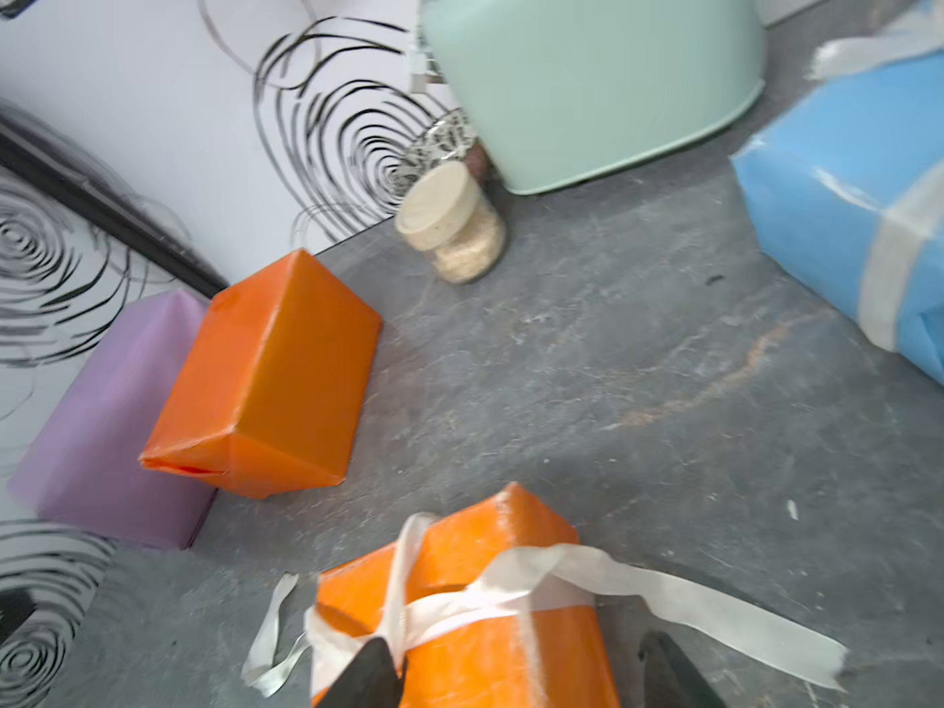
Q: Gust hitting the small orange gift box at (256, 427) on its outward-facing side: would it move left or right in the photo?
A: right
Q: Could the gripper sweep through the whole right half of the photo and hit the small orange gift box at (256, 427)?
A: no
